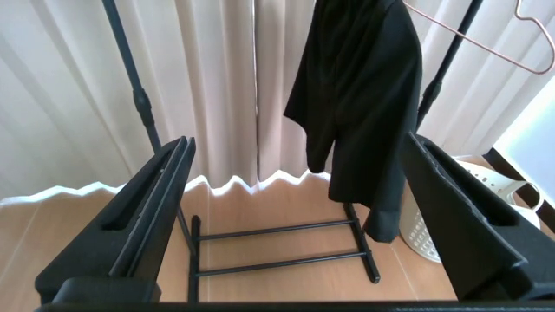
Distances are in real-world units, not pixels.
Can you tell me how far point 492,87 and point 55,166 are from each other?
2.113 metres

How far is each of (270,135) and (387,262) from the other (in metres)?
0.782

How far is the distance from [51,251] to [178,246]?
1.857 ft

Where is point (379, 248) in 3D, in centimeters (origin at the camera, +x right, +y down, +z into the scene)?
(48.9, 42.4, 130.8)

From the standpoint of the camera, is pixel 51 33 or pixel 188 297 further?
pixel 188 297

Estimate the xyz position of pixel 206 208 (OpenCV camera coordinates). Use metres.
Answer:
(-0.346, 0.263, 1.452)

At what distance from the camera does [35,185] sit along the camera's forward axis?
1.384 meters

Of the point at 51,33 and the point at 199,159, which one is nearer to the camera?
the point at 51,33

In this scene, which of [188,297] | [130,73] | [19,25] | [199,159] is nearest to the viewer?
[130,73]

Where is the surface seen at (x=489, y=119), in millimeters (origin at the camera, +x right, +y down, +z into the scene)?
(1166, -207, 1512)

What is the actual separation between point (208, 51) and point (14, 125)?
847 mm

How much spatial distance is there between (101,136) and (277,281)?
97.5cm

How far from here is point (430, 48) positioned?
44.44 inches

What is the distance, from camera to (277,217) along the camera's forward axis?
1.426 m

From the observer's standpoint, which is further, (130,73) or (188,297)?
(188,297)

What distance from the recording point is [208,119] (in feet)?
3.851

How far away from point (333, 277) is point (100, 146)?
1.172 metres

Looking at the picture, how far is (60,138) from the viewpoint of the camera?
47.05 inches

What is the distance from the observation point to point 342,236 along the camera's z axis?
1.358m

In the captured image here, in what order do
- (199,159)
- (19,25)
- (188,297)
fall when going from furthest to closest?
1. (199,159)
2. (188,297)
3. (19,25)

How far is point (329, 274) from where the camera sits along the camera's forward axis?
122.3cm

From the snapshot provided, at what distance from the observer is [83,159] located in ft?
4.288

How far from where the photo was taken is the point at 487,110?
57.41 inches
